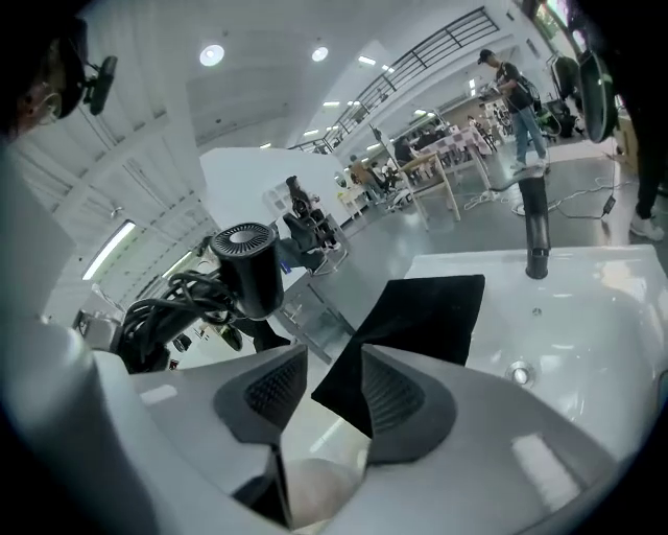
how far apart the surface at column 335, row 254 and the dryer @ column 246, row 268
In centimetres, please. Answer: About 266.3 centimetres.
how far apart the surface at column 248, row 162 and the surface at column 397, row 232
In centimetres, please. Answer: About 360.5 centimetres.
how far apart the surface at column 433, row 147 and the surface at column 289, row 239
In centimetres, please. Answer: About 217.9 centimetres.
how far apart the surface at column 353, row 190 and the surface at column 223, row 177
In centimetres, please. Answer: About 340.5 centimetres.
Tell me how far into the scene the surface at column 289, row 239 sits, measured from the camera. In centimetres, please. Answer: Its depth is about 238.1 centimetres.
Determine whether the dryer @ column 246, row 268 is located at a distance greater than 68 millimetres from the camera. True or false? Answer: True.
